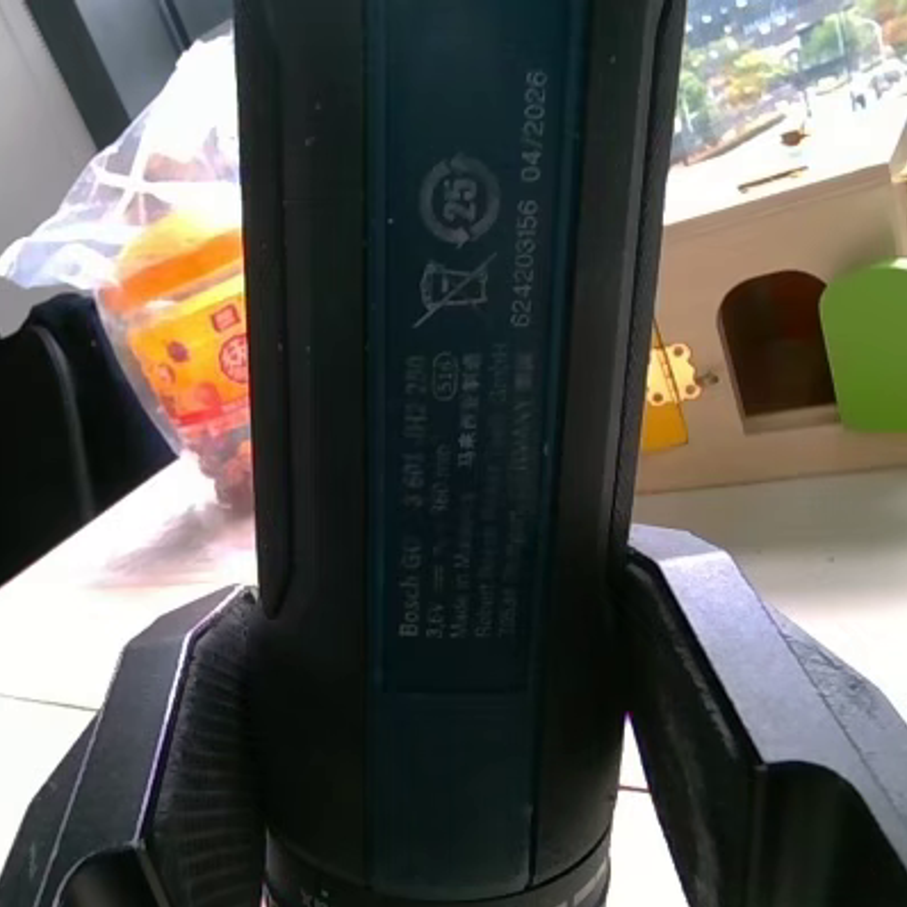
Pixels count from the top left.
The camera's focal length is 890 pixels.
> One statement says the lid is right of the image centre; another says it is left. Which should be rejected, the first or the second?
the first
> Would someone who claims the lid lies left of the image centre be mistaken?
no
